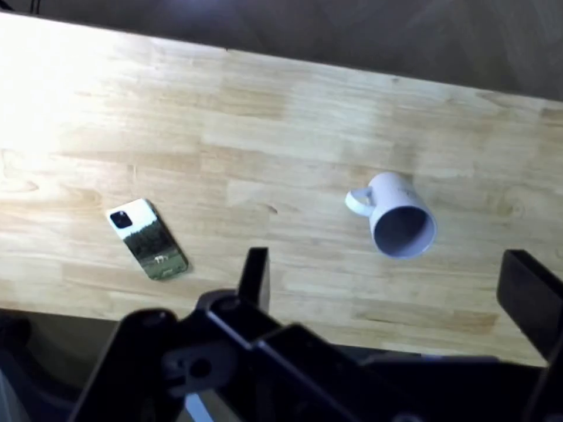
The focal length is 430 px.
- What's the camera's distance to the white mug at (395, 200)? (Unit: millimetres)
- It's about 560 millimetres away.
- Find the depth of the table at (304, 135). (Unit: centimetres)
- It's roughly 62.9 centimetres from the lens.
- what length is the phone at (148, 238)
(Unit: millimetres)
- close to 149 millimetres
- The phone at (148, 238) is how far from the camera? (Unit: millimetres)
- I'd say 707 millimetres.
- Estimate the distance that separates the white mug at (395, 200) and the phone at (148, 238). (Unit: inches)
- Best guess: 16.0 inches.
